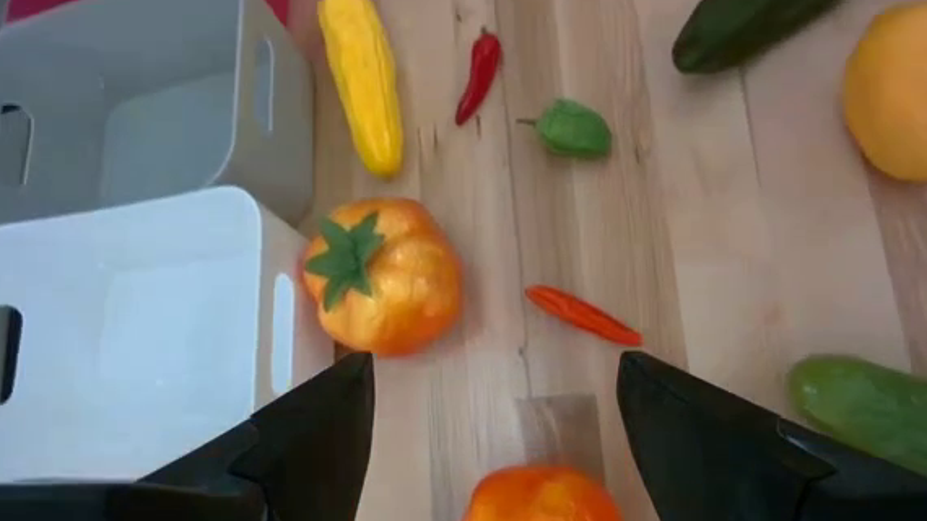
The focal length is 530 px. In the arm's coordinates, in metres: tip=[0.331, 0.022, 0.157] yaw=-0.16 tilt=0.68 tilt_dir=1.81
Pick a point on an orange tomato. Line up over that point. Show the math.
Orange tomato: pixel (542, 508)
Spot straight below the gripper: (568, 409)
Error right in the image ≈ -0.007 m
Error up in the image ≈ -0.039 m
Image right, in the arm's axes = (cos(yaw), sin(yaw)) = (cos(-0.16), sin(-0.16)) = (0.987, -0.159)
Image up, in the arm's axes = (-sin(yaw), cos(yaw)) = (0.159, 0.987)
Move = error right × image right + error up × image up = -0.007 × (0.987, -0.159) + (-0.039) × (0.159, 0.987) = (-0.013, -0.037) m
Goal = tip + move = (0.331, 0.022) + (-0.013, -0.037) = (0.318, -0.015) m
Distance to move = √((-0.013)² + (-0.037)²) = 0.039 m
Lined up before the move (within 0.02 m)? 0.039 ≥ 0.02, so no
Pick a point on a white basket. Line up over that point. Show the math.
White basket: pixel (155, 77)
Spot straight below the gripper: (568, 409)
Error right in the image ≈ -0.273 m
Error up in the image ≈ 0.235 m
Image right, in the arm's axes = (cos(yaw), sin(yaw)) = (cos(-0.16), sin(-0.16)) = (0.987, -0.159)
Image up, in the arm's axes = (-sin(yaw), cos(yaw)) = (0.159, 0.987)
Move = error right × image right + error up × image up = -0.273 × (0.987, -0.159) + 0.235 × (0.159, 0.987) = (-0.232, 0.275) m
Goal = tip + move = (0.331, 0.022) + (-0.232, 0.275) = (0.099, 0.297) m
Distance to move = √((-0.232)² + 0.275²) = 0.360 m
Lined up before the move (within 0.02 m)? 0.360 ≥ 0.02, so no
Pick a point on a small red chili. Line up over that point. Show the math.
Small red chili: pixel (487, 44)
Spot straight below the gripper: (568, 409)
Error right in the image ≈ -0.031 m
Error up in the image ≈ 0.204 m
Image right, in the arm's axes = (cos(yaw), sin(yaw)) = (cos(-0.16), sin(-0.16)) = (0.987, -0.159)
Image up, in the arm's axes = (-sin(yaw), cos(yaw)) = (0.159, 0.987)
Move = error right × image right + error up × image up = -0.031 × (0.987, -0.159) + 0.204 × (0.159, 0.987) = (0.002, 0.206) m
Goal = tip + move = (0.331, 0.022) + (0.002, 0.206) = (0.333, 0.228) m
Distance to move = √(0.002² + 0.206²) = 0.206 m
Lined up before the move (within 0.02 m)? 0.206 ≥ 0.02, so no
